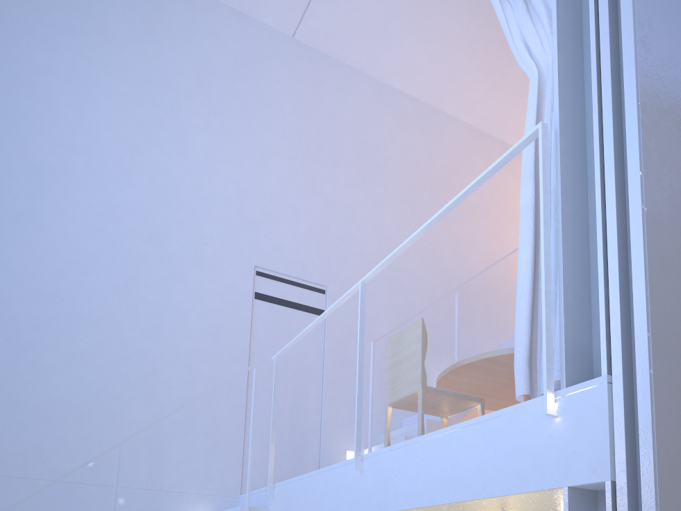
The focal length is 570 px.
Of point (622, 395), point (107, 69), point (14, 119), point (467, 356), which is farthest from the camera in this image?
point (467, 356)

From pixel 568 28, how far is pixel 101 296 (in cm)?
187

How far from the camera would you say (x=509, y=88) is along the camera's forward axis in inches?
147

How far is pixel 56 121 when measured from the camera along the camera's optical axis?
2691 millimetres

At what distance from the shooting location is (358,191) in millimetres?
3317

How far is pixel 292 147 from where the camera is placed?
3226 millimetres

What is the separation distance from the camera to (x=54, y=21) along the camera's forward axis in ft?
9.48

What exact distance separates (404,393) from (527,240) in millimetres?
570

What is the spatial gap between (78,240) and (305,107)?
139 cm

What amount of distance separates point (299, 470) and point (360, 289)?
3.85 feet

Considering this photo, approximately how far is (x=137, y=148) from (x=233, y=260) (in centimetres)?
59

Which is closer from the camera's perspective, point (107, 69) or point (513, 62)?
point (107, 69)

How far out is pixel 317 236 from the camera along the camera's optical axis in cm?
307

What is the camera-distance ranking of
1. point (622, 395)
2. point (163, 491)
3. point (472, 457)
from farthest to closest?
point (163, 491), point (472, 457), point (622, 395)

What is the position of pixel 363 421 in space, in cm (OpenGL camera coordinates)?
(11, -76, -273)

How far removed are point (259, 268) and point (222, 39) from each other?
3.64ft

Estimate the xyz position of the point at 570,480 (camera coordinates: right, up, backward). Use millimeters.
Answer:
(369, -336, -850)

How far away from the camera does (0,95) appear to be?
8.62 feet

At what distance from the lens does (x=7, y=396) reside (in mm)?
2084

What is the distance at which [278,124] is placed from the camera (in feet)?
10.6

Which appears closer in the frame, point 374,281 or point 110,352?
point 110,352

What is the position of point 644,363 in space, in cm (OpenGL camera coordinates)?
(44, -14, -82)

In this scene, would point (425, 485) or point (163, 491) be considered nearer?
point (425, 485)
